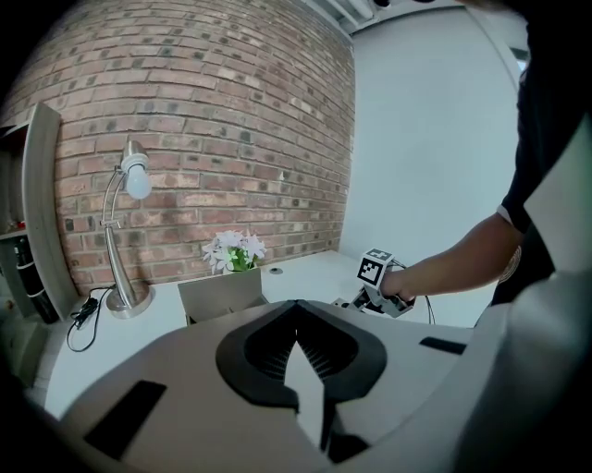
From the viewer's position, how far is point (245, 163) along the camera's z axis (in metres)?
0.46

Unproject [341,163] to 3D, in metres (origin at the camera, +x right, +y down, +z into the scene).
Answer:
(0.292, -0.436, 0.785)

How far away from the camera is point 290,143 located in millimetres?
546

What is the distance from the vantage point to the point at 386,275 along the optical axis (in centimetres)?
27.9

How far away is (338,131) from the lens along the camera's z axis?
69.6 centimetres

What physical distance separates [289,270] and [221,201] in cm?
39.6

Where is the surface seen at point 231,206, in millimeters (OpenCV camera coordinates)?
(-227, -101, 474)

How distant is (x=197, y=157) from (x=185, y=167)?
0.05 metres

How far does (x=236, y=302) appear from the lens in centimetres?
25.5

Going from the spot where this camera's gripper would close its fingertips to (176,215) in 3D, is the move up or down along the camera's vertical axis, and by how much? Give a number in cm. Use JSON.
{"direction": "up", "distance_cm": 11.3}

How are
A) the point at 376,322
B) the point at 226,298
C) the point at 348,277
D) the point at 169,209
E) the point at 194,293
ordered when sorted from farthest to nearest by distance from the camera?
the point at 348,277 > the point at 169,209 > the point at 226,298 > the point at 194,293 > the point at 376,322

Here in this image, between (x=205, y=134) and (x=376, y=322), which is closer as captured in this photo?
(x=376, y=322)

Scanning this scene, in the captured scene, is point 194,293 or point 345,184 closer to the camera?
point 194,293

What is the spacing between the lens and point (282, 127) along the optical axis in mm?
500

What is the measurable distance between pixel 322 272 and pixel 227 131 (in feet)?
2.25

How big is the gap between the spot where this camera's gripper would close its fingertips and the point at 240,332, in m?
0.07

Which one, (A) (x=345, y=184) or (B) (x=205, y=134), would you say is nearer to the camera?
(B) (x=205, y=134)

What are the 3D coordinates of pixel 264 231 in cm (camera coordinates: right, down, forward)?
(-13.0, -1.2, 58.7)

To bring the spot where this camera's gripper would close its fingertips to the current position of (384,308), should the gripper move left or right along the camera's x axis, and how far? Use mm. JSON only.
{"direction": "right", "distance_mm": 205}

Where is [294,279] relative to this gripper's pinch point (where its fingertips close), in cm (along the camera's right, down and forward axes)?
(-0.8, 13.0, 43.8)

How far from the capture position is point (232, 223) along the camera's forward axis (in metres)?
0.49

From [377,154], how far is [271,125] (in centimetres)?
66.5

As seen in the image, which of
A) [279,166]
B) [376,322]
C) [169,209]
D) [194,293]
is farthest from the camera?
[279,166]

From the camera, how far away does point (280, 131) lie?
0.50 m

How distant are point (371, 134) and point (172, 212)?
1116 mm

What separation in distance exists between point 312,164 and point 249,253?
52.7cm

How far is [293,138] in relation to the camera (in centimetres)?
54.5
